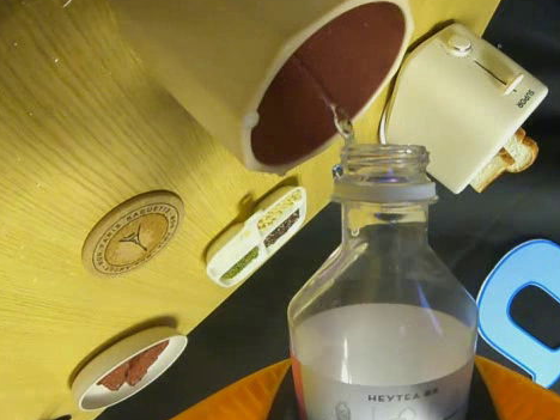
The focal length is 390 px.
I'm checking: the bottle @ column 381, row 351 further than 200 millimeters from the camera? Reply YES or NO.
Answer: NO
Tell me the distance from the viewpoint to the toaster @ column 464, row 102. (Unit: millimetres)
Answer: 388
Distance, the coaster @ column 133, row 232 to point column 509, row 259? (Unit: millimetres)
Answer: 702
